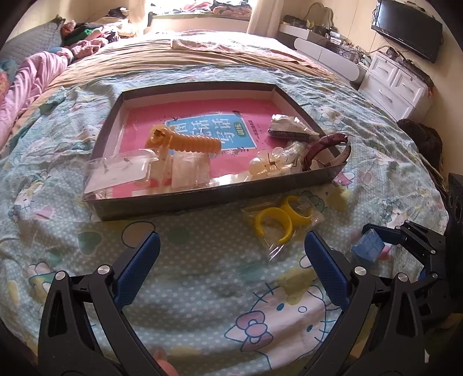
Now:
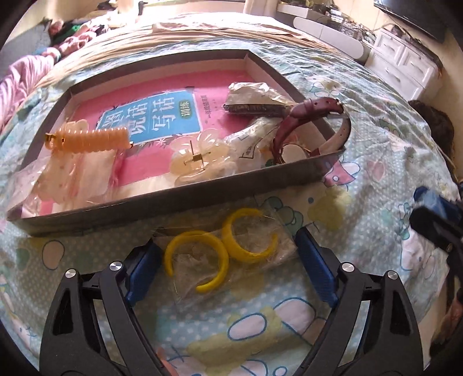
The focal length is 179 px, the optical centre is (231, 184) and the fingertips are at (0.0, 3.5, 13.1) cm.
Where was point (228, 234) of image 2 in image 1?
[289, 209]
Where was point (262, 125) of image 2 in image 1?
[298, 146]
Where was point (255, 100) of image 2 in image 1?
[291, 129]
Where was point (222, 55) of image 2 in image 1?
[254, 87]
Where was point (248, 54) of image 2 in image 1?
[275, 88]
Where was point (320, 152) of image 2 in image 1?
[331, 164]
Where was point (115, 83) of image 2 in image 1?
[166, 97]
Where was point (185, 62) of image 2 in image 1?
[226, 89]
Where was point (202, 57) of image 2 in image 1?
[241, 87]
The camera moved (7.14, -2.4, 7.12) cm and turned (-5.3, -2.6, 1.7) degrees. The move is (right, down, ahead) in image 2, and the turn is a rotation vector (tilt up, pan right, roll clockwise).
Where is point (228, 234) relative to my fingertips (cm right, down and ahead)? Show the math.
Same point in image 1: (289, 209)
Lens distortion: too large to triangulate
Depth by eye ≈ 10.1 cm
Right of the camera = (x − centre x) × depth / focal length = (228 − 231) × 10.1 / 179 = -0.2 cm
Down from the camera = (y − centre y) × depth / focal length = (234 − 184) × 10.1 / 179 = 2.8 cm
From the fingertips = (right, down, depth) − fingertips = (-0.2, 2.8, 10.1) − (0.0, 3.5, 13.1) = (-0.2, -0.7, -3.0) cm
Between the fingers? maybe
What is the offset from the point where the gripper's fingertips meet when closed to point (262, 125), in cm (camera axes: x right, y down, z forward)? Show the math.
Same point in image 1: (298, 146)
Lens distortion: too large to triangulate
Depth by eye ≈ 13.9 cm
Right of the camera ≈ 2.5 cm
Down from the camera ≈ -4.9 cm
From the fingertips = (right, down, depth) − fingertips = (2.5, -4.9, 13.9) − (0.0, 3.5, 13.1) = (2.5, -8.4, 0.8) cm
Between the fingers? no
